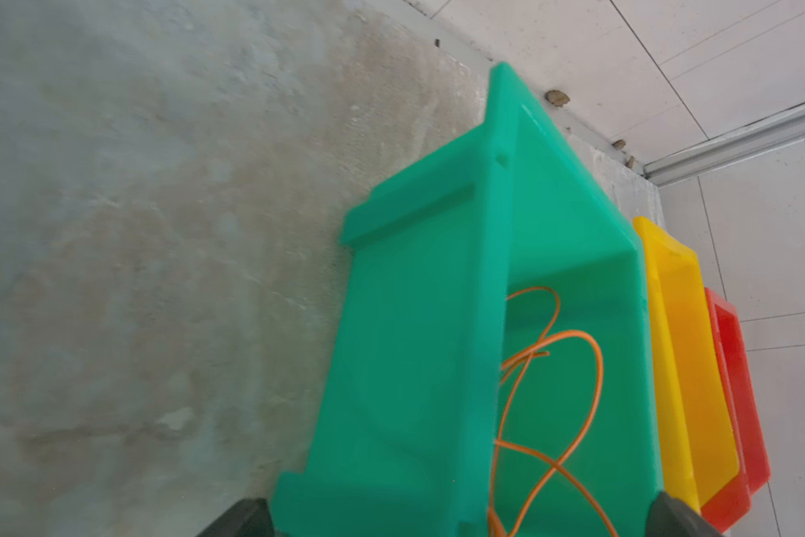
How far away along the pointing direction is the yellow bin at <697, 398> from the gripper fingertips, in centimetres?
15.6 centimetres.
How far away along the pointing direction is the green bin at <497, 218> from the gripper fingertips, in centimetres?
4.7 centimetres.
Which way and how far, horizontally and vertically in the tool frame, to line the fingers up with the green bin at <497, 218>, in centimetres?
Right by 1.0 centimetres, up by 4.9 centimetres.
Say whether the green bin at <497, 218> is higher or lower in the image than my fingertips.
Higher.
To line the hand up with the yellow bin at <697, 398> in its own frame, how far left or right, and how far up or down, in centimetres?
Right by 16.0 centimetres, down by 11.1 centimetres.
